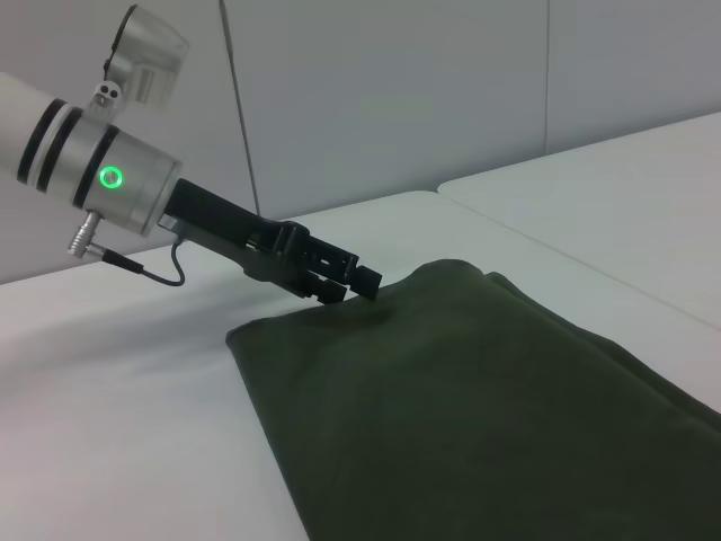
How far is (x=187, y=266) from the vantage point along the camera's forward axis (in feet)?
2.174

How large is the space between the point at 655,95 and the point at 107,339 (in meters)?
0.768

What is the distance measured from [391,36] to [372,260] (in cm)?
26.8

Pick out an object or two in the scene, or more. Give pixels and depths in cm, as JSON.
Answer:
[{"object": "pale wall", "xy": [394, 91], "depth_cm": 76.9}, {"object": "shirt", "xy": [473, 417], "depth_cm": 40.3}]

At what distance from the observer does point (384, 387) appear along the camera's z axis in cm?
43.4

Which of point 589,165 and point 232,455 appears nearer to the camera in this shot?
point 232,455

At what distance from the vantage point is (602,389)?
41.6 centimetres

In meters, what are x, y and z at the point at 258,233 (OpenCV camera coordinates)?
(-0.076, -0.027, 0.479)

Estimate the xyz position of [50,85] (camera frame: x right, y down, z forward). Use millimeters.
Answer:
(-287, -170, 624)

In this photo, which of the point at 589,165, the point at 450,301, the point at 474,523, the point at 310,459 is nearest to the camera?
the point at 474,523

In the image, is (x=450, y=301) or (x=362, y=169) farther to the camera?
(x=362, y=169)

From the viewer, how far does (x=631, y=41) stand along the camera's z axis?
881 millimetres

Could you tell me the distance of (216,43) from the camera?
0.670m

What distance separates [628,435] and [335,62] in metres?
0.501

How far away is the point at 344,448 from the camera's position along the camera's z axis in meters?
0.387

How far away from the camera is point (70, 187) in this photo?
41.6 cm

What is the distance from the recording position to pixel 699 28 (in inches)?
35.95

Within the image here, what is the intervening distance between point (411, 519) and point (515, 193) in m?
0.497
